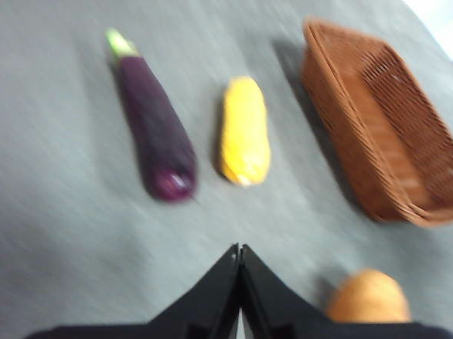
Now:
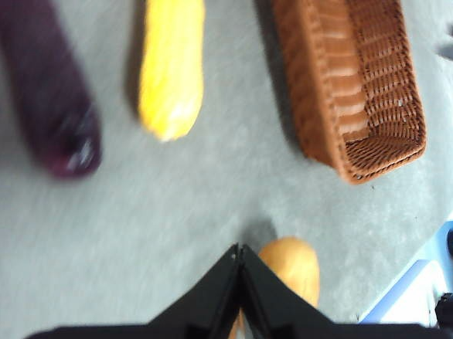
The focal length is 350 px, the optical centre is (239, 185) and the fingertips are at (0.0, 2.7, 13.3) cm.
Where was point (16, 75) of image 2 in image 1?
[141, 131]
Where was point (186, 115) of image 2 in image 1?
[260, 165]
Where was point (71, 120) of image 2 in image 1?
[178, 157]
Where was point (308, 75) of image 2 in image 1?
[356, 145]
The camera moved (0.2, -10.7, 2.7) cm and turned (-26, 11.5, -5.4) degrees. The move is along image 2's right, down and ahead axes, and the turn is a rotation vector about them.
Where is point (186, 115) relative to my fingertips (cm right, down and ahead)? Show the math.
Match in image 1: (260, 165)
Lens distortion: small
Without the rotation = (260, 165) rotated by (26, -11.5, 5.4) degrees = (197, -14)
Shift in y = -14 - 115 = -129 px
Pixels from centre = -14 - 185 = -199 px
Depth = (focal length × move down - pixels from centre × move ahead) / shift = (350 × (-10.7) - (-199) × 2.7) / (-129) = (-3745 - (-537.3)) / (-129) = -3207.7 / (-129) = 24.9 cm
Right of the camera = (x - centre x) × depth / focal length = (186 - 239) × 24.9 / 350 = -3.8 cm
Down from the camera = (y - centre y) × depth / focal length = (115 - 185) × 24.9 / 350 = -5.0 cm
From the fingertips = (right, down, depth) - fingertips = (-3.8, -5.0, 24.9) - (0.0, 2.7, 13.3) = (-3.8, -7.7, 11.6) cm
Is that point where the fingertips would close? no
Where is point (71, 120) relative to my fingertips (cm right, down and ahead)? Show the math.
Match in image 1: (178, 157)
Lens distortion: small
Without the rotation = (178, 157) rotated by (26, -11.5, 5.4) degrees = (96, -42)
Shift in y = -42 - 120 = -162 px
Pixels from centre = -42 - 185 = -227 px
Depth = (focal length × move down - pixels from centre × move ahead) / shift = (350 × (-10.7) - (-227) × 2.7) / (-162) = (-3745 - (-612.9)) / (-162) = -3132.1 / (-162) = 19.3 cm
Right of the camera = (x - centre x) × depth / focal length = (71 - 239) × 19.3 / 350 = -9.3 cm
Down from the camera = (y - centre y) × depth / focal length = (120 - 185) × 19.3 / 350 = -3.6 cm
From the fingertips = (right, down, depth) - fingertips = (-9.3, -3.6, 19.3) - (0.0, 2.7, 13.3) = (-9.3, -6.3, 6.0) cm
Is that point where the fingertips would close? no
